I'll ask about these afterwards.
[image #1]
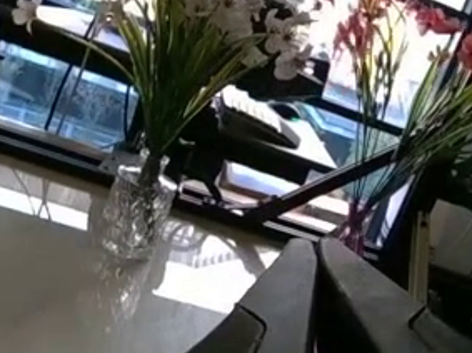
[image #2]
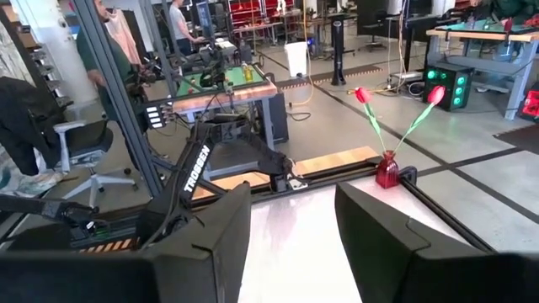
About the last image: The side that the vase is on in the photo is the right.
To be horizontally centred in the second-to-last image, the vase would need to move right.
